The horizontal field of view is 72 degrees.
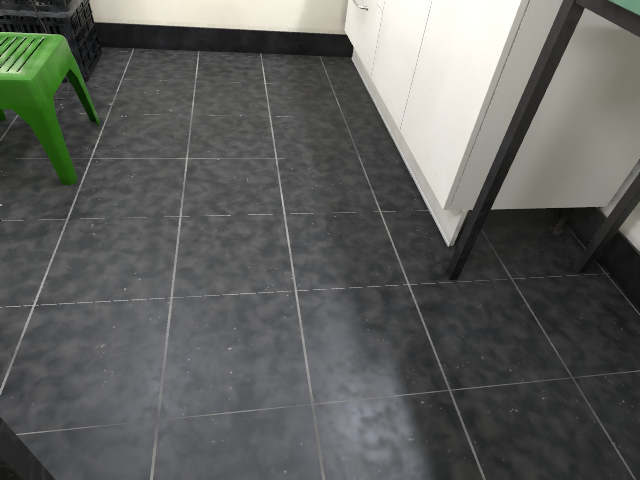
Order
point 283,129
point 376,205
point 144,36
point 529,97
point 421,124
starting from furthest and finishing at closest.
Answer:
point 144,36 → point 283,129 → point 376,205 → point 421,124 → point 529,97

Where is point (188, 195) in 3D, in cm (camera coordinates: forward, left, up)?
(145.8, 43.5, 14.7)

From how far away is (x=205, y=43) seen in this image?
2.31 metres

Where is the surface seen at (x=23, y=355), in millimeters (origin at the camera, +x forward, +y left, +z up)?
(991, 667, -260)

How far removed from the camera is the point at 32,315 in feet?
3.51

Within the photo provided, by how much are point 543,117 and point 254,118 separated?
115.3 cm

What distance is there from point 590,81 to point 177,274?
115.5cm

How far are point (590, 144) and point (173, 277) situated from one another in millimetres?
1190

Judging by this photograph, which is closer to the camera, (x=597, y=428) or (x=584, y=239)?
(x=597, y=428)

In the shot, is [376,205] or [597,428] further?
[376,205]

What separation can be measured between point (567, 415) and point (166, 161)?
4.702 feet

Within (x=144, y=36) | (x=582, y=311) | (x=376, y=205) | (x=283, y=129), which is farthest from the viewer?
(x=144, y=36)

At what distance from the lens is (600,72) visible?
1049 millimetres

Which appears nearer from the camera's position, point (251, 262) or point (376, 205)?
point (251, 262)

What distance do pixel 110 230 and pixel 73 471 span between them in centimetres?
68.1

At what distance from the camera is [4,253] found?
3.941 feet

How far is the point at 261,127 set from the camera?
1.82 m

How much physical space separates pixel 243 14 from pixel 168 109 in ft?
2.51

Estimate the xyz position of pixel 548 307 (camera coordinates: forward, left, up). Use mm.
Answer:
(1253, -650, -192)

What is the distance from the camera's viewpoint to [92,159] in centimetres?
155.0

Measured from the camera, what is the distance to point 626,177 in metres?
1.31

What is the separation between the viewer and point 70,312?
3.561 ft

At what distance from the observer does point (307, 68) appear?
2311 mm
